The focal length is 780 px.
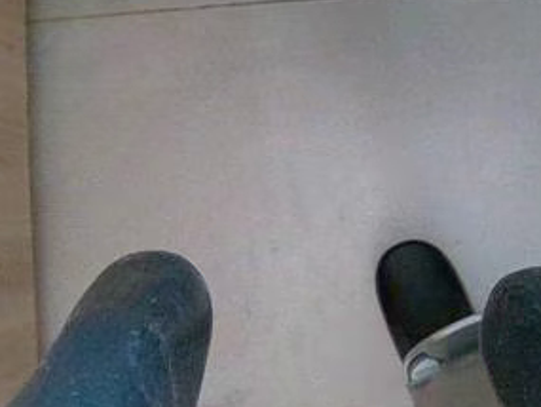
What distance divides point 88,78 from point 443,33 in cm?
31.1

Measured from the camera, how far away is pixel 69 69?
2.284 ft

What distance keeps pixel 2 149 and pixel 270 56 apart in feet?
0.78

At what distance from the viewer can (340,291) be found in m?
0.66

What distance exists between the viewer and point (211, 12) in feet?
2.23

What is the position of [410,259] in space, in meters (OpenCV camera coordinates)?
(0.118, 0.047, 0.642)

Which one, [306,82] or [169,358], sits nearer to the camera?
[169,358]

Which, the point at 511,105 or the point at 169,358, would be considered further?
the point at 511,105

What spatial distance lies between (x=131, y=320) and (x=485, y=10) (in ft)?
2.06

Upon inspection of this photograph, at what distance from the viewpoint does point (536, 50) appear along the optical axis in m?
0.64

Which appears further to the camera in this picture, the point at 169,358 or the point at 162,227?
the point at 162,227

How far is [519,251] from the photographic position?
0.64 metres

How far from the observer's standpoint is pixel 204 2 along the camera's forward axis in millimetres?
680

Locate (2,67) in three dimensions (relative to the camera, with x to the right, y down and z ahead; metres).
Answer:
(-0.217, -0.110, 0.642)

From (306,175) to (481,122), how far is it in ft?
0.51

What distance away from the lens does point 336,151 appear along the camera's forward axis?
26.15 inches

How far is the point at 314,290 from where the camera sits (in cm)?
66.7

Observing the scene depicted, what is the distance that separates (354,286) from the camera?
66.2 centimetres

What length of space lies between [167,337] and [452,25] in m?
0.62

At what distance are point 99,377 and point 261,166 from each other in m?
0.61

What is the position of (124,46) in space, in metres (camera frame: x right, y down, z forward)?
(-0.128, -0.137, 0.690)
